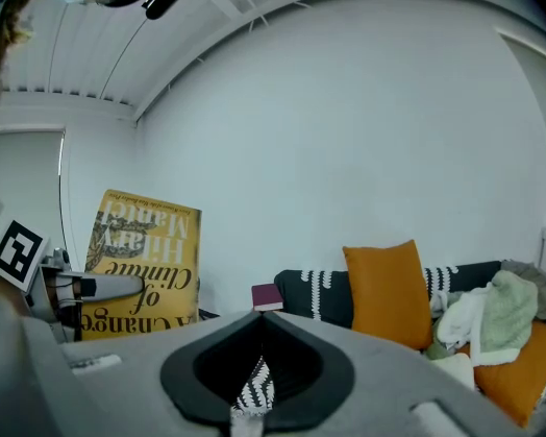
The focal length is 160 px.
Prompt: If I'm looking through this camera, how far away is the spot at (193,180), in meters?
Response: Roughly 1.291 meters from the viewpoint.

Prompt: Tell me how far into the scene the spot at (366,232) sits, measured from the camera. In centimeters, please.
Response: I'd estimate 77.4 centimeters.

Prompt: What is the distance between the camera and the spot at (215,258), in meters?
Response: I'd estimate 1.248 meters.

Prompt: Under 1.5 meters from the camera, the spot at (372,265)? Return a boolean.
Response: true

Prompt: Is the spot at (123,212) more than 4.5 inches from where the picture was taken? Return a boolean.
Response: true

